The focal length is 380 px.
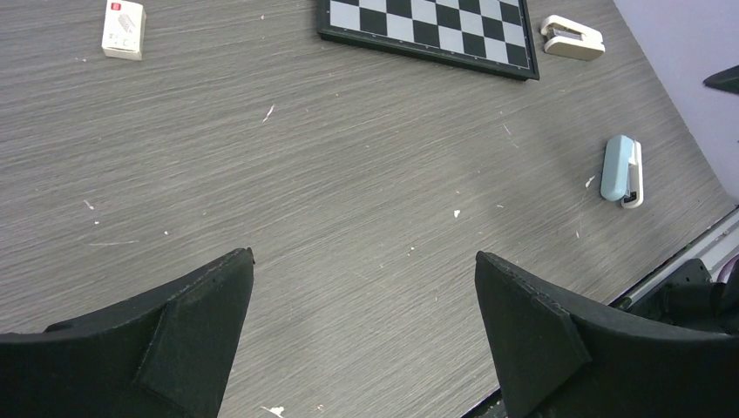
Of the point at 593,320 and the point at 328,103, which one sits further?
the point at 328,103

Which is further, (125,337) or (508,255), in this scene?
(508,255)

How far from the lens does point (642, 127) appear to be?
23.90 inches

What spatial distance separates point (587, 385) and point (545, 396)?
0.02 m

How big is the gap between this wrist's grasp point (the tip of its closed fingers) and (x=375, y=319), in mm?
250

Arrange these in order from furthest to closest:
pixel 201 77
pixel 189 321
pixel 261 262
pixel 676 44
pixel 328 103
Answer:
pixel 676 44 → pixel 328 103 → pixel 201 77 → pixel 261 262 → pixel 189 321

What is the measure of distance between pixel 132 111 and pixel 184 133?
0.05 meters

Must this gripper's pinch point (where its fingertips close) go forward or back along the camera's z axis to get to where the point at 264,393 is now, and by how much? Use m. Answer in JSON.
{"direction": "forward", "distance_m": 0.182}

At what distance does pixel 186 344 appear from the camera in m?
0.10

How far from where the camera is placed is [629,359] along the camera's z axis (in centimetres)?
6.1

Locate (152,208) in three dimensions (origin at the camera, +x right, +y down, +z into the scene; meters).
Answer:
(-0.198, -0.003, 0.341)

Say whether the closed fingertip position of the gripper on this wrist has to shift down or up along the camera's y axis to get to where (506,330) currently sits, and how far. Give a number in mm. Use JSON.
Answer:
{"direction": "down", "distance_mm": 19}

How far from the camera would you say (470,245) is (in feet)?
1.45

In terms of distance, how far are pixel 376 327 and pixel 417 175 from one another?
0.18 metres

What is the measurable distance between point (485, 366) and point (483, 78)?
0.37 metres

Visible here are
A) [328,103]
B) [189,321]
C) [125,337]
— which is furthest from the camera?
[328,103]

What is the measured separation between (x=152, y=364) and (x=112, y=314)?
0.01m

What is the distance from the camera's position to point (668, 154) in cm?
61.1

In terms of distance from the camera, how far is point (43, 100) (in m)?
0.34

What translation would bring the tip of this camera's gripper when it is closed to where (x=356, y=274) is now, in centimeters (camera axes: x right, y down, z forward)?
(-1.0, 4.7, 23.8)

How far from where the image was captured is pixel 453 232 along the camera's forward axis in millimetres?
438

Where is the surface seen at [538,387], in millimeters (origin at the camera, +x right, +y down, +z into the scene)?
(43, 45, 94)

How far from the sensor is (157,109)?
366 mm

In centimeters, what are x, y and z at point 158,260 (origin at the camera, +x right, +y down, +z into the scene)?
(-18.7, 4.4, 33.2)

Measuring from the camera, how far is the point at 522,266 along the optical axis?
1.500 ft

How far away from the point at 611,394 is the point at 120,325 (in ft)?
0.30

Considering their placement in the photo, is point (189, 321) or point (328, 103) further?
point (328, 103)
